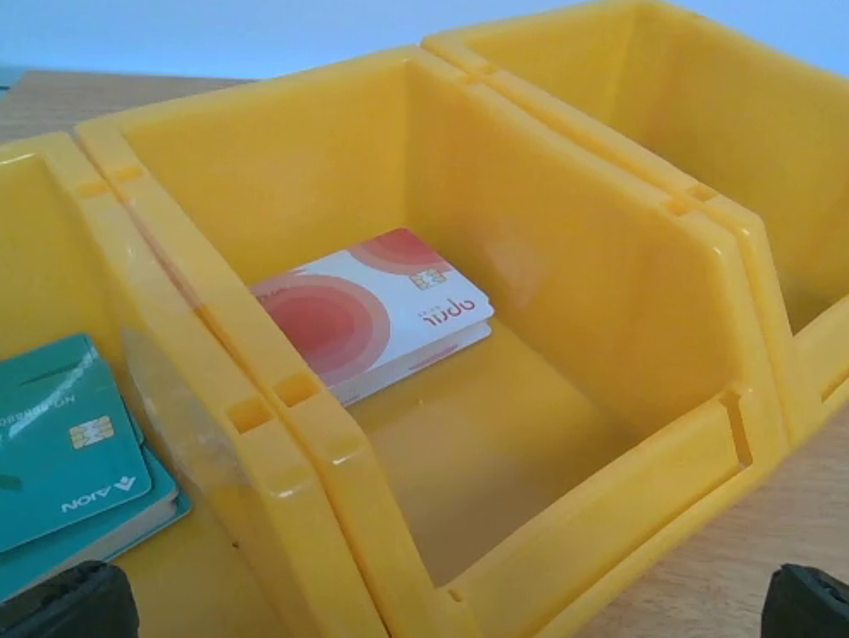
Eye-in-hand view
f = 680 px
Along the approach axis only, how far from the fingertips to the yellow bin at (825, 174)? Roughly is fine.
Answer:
Around 19 centimeters forward.
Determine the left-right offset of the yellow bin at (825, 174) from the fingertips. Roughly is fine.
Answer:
About 14 centimeters right.
